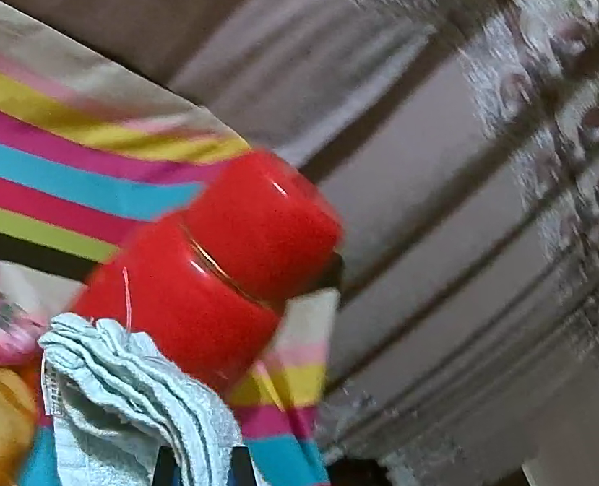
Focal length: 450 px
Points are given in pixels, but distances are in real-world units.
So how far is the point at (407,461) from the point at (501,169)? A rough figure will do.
Just about 139 cm.

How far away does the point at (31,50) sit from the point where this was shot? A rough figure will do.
Roughly 45 cm.

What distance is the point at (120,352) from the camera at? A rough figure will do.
12 cm.

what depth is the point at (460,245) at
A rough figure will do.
About 92 cm from the camera.

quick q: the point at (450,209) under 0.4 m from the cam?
no

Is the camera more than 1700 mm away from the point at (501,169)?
no

